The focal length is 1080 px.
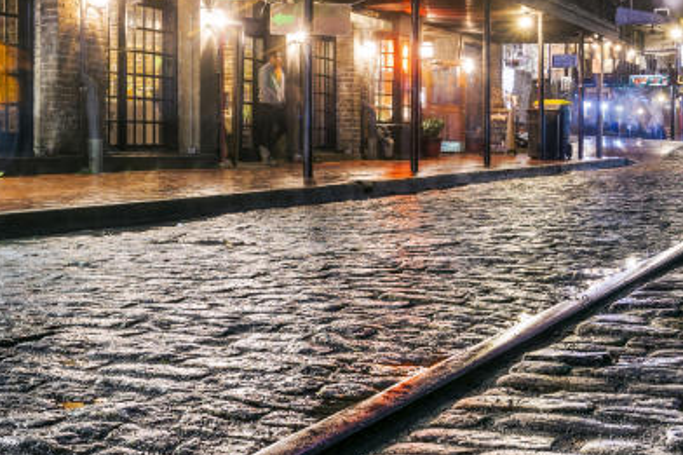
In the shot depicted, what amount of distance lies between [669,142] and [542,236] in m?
36.4

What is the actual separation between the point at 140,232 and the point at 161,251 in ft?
4.73

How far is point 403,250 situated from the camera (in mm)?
8018

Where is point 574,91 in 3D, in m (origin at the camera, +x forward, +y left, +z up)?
(29.23, -6.39, 3.72)

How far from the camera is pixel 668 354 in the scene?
4.26 metres

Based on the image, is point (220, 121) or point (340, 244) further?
point (220, 121)

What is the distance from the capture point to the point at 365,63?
76.8 ft

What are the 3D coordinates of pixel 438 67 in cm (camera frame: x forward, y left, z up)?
(2744, -248, 410)

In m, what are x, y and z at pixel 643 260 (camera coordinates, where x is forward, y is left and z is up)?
(7.17, -2.02, -0.22)

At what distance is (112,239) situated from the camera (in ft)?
28.9

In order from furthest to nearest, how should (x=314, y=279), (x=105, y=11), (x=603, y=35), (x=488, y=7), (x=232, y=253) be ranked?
1. (x=603, y=35)
2. (x=488, y=7)
3. (x=105, y=11)
4. (x=232, y=253)
5. (x=314, y=279)

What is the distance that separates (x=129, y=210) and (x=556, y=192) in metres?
6.64

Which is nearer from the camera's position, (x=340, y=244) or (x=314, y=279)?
(x=314, y=279)

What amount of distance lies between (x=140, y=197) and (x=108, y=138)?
230 inches

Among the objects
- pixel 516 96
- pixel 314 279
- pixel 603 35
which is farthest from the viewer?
pixel 516 96

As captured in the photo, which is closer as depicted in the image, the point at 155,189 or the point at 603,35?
the point at 155,189

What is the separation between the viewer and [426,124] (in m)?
25.2

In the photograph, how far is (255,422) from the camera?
346 cm

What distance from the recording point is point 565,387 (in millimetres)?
3780

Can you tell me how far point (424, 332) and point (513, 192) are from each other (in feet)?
33.1

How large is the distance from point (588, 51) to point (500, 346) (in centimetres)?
3484

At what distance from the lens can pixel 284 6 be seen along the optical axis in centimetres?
1885

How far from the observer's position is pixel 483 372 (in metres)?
3.99
